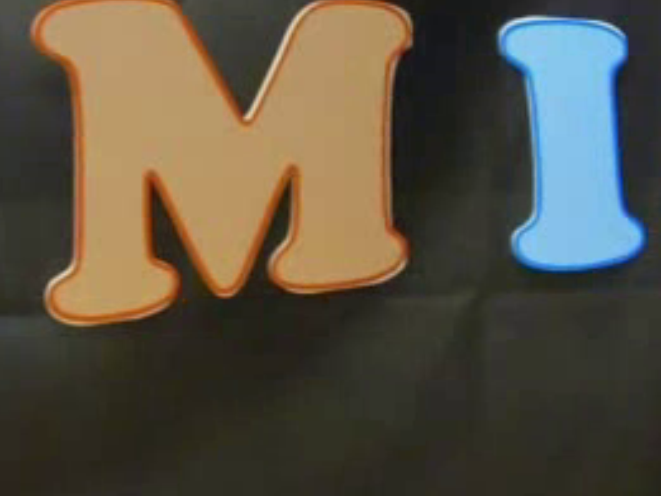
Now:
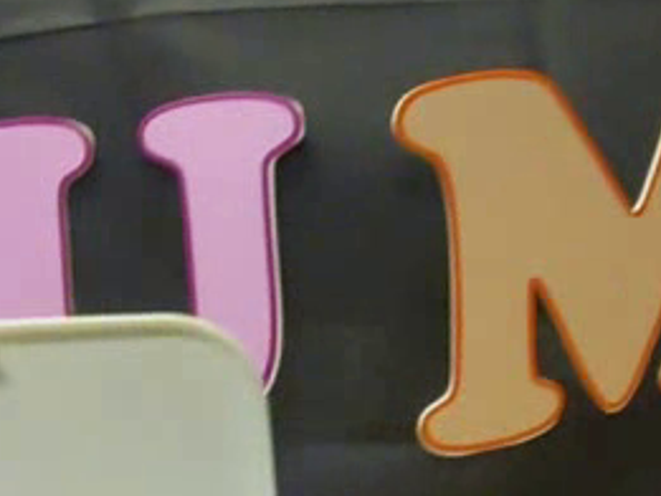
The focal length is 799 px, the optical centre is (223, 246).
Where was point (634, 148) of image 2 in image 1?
[250, 67]
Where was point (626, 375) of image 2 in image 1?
[237, 264]
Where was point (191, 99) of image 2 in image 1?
out of view
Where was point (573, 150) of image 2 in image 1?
[192, 65]
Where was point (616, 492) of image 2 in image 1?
[240, 375]
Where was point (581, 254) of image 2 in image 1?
[194, 154]
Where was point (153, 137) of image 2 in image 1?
out of view
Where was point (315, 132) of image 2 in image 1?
out of view
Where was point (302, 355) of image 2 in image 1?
out of view
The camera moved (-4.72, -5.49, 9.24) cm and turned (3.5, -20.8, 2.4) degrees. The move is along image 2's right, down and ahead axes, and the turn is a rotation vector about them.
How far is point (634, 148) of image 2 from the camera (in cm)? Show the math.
Match in image 1: (250, 67)
Lens distortion: too large to triangulate
Depth by eye ≈ 52.1 cm
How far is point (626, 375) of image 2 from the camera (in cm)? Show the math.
Match in image 1: (237, 264)
Lens distortion: too large to triangulate
Depth by eye ≈ 51.9 cm
